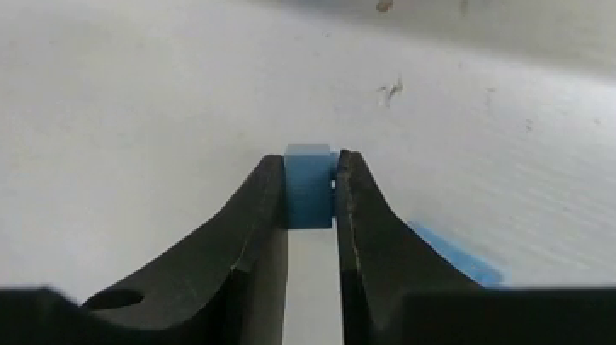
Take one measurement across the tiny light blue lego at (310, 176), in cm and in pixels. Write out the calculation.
Actual size ≈ 1.7 cm
Endpoints: (310, 147), (310, 228)
Apparent size = 228 - 147 = 81 px
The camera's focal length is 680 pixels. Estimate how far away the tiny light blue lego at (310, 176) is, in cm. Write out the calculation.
Distance = focal length · actual size / apparent size = 680 · 1.7 / 81 = 14.3 cm
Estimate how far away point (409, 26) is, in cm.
20.8
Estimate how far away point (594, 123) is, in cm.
19.4
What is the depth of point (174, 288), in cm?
7.7
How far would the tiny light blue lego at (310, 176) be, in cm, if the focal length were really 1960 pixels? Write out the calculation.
Distance = focal length · actual size / apparent size = 1960 · 1.7 / 81 = 41.1 cm
